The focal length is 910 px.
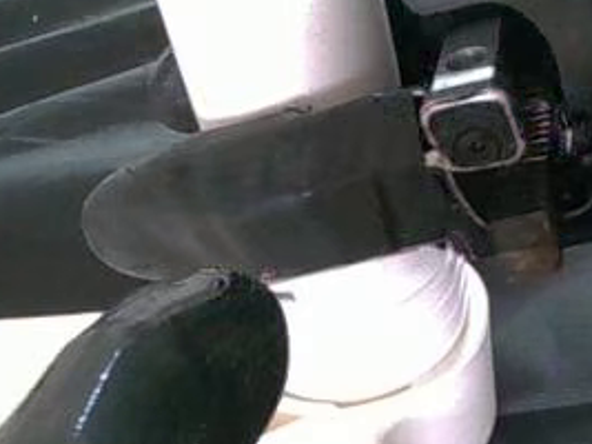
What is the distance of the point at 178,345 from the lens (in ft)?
0.260

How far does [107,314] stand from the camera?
0.089 meters

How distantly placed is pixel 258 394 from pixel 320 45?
0.061 meters

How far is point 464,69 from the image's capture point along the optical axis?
110 millimetres

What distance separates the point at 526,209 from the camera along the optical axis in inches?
4.56

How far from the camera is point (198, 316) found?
0.278 feet

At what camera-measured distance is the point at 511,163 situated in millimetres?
112

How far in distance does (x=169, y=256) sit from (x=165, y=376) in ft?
0.214

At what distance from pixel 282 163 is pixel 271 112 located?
1.7cm

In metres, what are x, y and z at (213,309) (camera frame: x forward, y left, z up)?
(0.088, 0.008, -0.008)

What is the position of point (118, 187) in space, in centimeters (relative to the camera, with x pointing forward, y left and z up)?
(14.2, 2.6, 0.5)

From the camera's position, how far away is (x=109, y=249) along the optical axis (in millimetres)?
145

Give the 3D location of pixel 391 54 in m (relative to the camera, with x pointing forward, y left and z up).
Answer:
(0.140, -0.015, 0.026)

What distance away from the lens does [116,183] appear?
0.142 meters

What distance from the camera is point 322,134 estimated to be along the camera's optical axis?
123 millimetres

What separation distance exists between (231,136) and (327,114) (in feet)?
0.052
